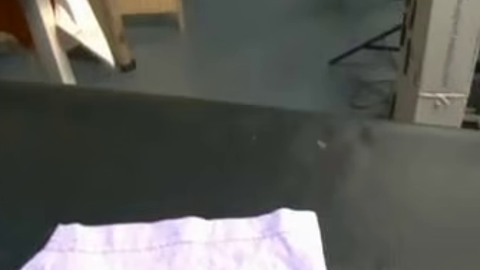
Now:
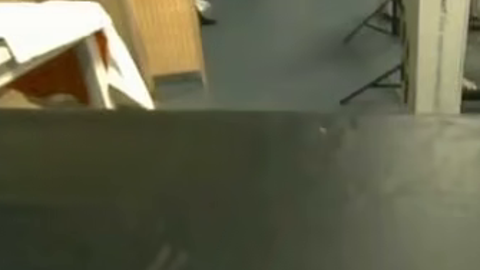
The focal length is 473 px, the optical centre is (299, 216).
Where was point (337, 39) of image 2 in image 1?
out of view
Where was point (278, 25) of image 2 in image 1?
out of view
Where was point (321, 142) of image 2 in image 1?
[319, 166]
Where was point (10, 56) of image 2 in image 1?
out of view
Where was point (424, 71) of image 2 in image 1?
[435, 41]
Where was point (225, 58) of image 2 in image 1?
[206, 0]
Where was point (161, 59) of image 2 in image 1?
out of view
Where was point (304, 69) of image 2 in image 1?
[292, 21]
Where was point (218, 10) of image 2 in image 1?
out of view
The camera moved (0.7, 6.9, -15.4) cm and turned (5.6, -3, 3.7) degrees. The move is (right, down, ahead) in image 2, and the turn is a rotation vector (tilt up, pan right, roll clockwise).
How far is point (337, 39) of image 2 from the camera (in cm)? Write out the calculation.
In image 1: out of view, so can't triangulate
Estimated depth ≈ 317.4 cm
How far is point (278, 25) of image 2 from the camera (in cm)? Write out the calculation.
In image 1: out of view, so can't triangulate
Estimated depth ≈ 352.0 cm
